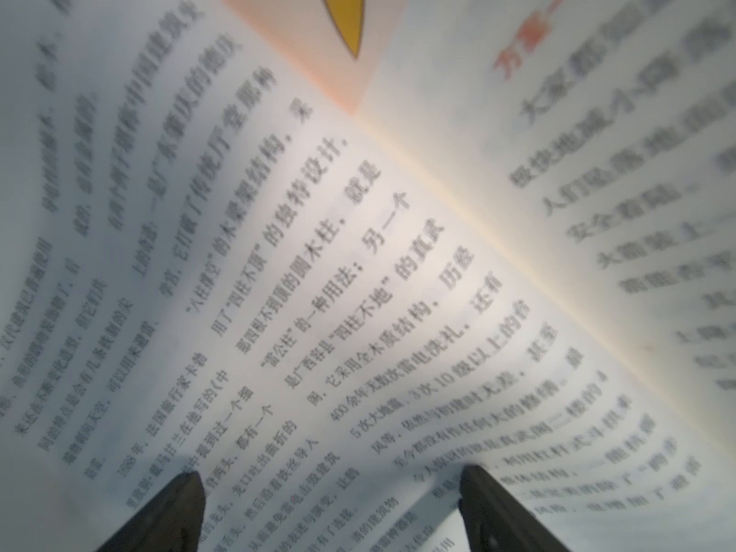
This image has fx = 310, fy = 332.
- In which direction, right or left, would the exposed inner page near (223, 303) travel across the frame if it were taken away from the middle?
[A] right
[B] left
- B
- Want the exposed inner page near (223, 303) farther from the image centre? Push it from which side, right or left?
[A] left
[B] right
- B
